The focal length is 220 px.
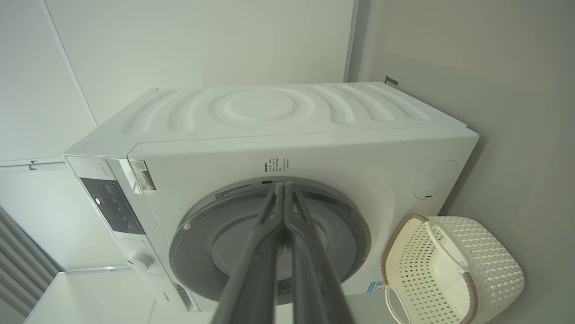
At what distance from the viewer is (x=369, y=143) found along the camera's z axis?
0.338m
